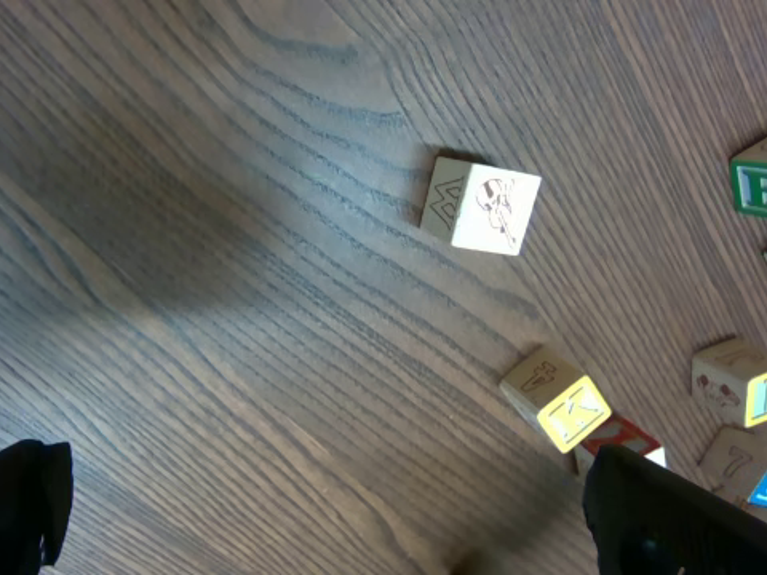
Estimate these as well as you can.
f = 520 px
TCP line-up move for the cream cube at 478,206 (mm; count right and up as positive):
63, 15
